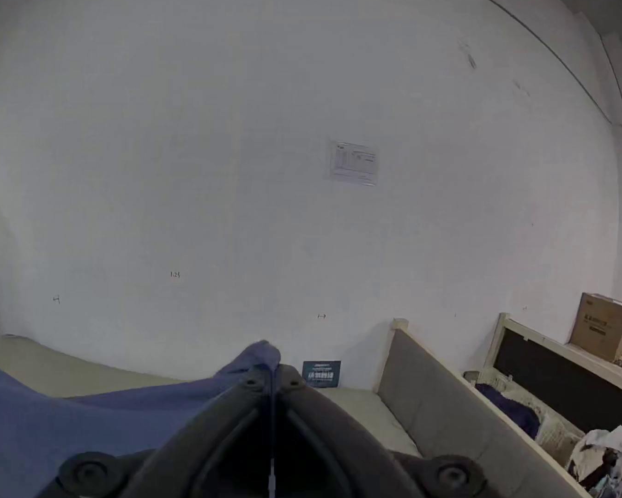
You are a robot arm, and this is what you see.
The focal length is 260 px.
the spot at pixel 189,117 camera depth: 34in
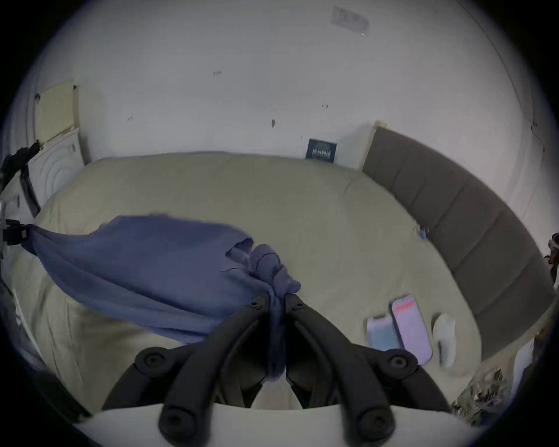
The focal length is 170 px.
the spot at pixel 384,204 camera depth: 21in
